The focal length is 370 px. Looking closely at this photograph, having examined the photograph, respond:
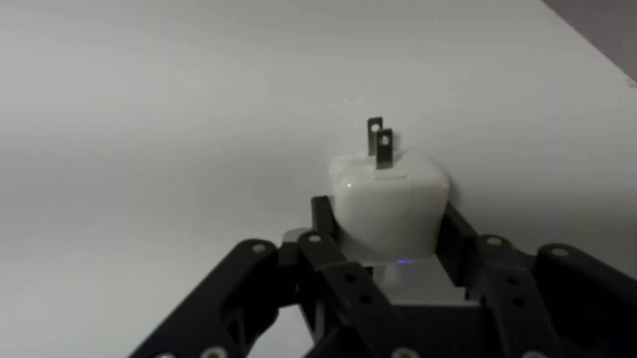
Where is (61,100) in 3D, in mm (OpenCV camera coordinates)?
(-118, -37, 168)

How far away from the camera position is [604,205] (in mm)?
198

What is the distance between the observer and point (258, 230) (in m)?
0.19

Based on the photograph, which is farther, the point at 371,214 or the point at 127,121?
the point at 127,121

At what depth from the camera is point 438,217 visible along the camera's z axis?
0.15m

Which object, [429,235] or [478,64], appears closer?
[429,235]

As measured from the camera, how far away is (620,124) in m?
0.19

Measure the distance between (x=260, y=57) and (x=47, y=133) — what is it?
106 mm

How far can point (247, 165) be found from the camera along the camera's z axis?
0.18m

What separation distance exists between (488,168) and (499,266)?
0.10 metres

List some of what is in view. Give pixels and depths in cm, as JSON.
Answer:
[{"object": "table", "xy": [531, 86], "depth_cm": 18.1}]

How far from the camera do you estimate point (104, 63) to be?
166 millimetres

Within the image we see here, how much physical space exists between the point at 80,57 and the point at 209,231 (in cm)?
9.9

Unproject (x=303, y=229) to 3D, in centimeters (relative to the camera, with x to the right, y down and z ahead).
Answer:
(-0.7, 2.3, 17.1)

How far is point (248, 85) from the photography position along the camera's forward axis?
0.17 meters

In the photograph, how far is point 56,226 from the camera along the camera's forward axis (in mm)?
181

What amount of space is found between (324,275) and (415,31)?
129 millimetres

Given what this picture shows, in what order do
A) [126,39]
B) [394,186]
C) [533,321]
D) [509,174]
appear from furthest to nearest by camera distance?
1. [509,174]
2. [126,39]
3. [394,186]
4. [533,321]
